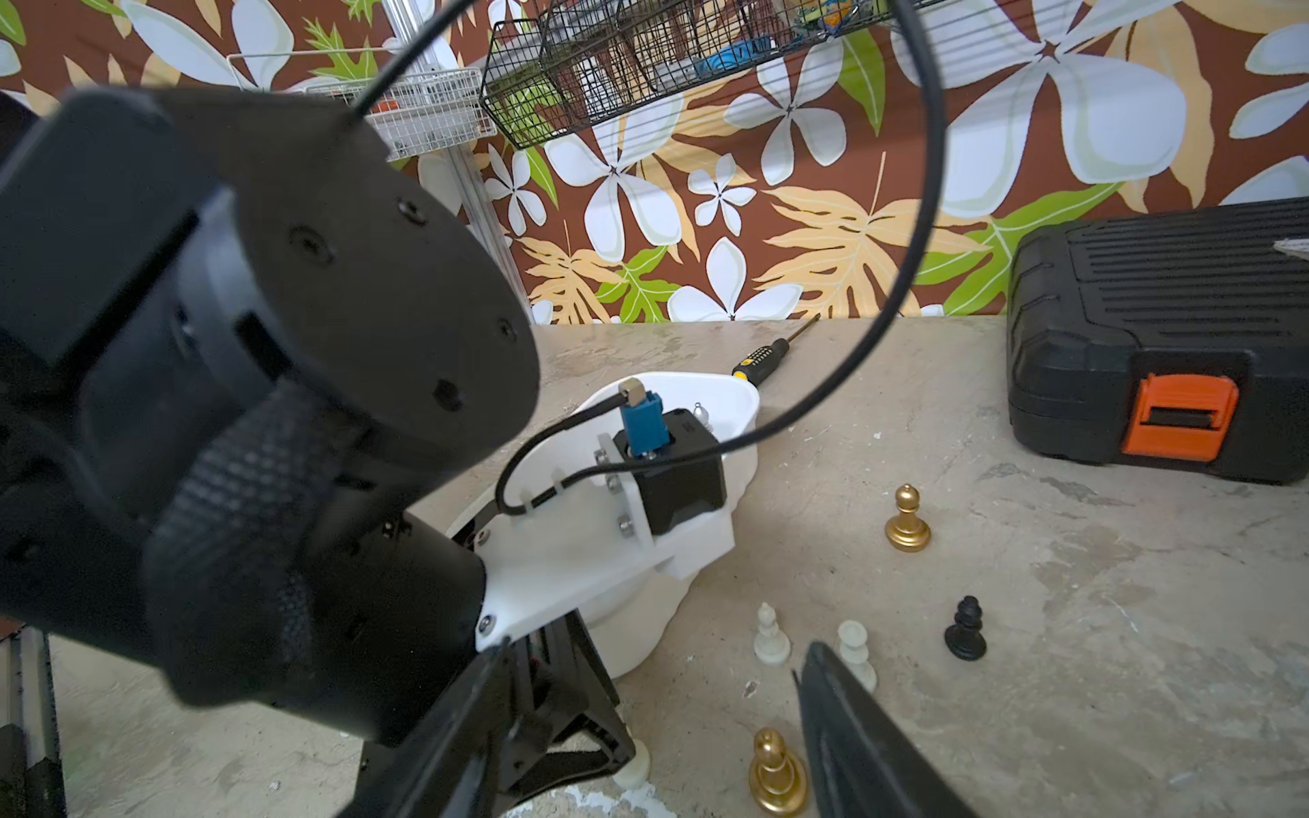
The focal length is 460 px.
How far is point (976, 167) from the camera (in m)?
0.47
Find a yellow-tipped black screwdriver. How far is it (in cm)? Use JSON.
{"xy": [761, 362], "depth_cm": 49.0}
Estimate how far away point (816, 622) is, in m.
0.27
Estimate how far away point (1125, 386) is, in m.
0.27
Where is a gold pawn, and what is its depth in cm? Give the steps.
Position in the image: (907, 529)
Opposite edges: (895, 493), (914, 552)
Size in pixels = √((914 - 895)² + (552 - 493)²) = 62 px
True size ≈ 3.7 cm
Distance = focal length · true size / size in pixels = 460 · 3.7 / 62 = 27.5 cm
